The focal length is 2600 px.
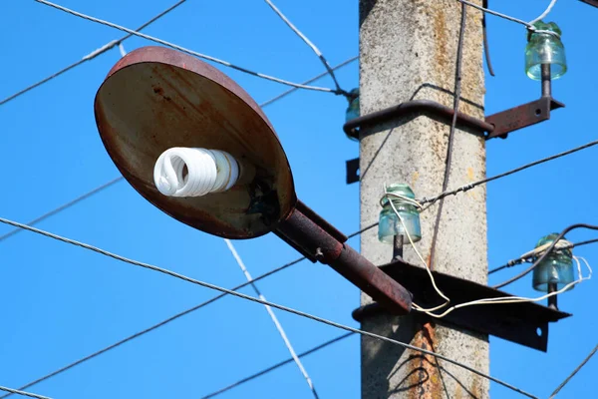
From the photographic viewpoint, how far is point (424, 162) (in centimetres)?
915

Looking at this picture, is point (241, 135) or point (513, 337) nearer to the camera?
point (241, 135)

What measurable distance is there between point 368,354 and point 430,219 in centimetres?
53

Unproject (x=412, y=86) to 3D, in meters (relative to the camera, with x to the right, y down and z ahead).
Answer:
(0.41, -0.41, 9.45)

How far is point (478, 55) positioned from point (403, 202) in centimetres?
138

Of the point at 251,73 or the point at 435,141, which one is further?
the point at 251,73

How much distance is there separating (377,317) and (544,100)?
52.9 inches

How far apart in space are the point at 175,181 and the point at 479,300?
252cm

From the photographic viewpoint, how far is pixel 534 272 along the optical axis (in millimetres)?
9828

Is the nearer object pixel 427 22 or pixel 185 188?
pixel 185 188

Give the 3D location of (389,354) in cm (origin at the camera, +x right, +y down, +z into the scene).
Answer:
(30, 52, 874)

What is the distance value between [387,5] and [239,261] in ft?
13.9

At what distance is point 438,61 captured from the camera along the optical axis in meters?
9.58

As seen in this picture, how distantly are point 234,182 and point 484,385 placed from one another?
2.19 meters

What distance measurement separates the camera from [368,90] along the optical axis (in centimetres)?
971

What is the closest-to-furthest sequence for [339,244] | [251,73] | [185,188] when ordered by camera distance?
[185,188] < [339,244] < [251,73]

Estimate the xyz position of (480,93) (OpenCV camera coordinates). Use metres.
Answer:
(0.69, -0.40, 9.90)

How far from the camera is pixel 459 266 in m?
9.09

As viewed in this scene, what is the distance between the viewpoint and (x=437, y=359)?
859 cm

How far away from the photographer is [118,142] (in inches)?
278

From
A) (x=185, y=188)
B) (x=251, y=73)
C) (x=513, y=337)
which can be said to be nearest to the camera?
(x=185, y=188)

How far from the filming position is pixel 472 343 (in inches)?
352

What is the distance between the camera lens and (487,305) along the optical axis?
9078mm
